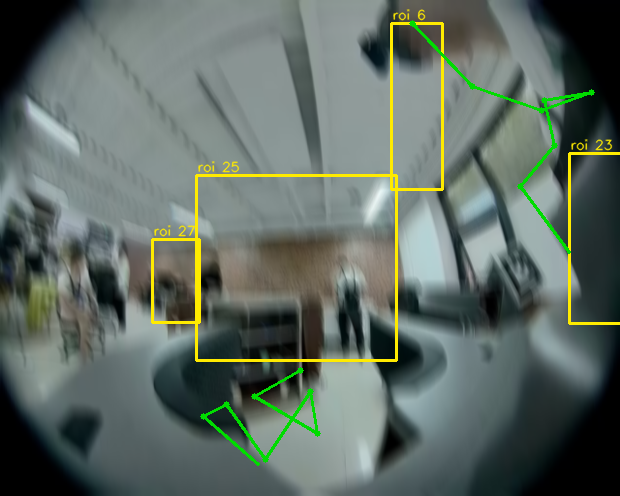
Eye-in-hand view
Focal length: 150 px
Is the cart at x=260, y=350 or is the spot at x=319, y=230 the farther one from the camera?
spot at x=319, y=230

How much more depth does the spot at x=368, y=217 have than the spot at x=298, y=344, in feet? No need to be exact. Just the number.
6

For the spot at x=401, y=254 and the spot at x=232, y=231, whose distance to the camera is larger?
spot at x=232, y=231

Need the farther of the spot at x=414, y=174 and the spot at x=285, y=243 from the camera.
spot at x=285, y=243

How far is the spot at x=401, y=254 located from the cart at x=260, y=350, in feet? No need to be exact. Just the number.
11

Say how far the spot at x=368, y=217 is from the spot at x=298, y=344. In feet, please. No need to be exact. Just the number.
9

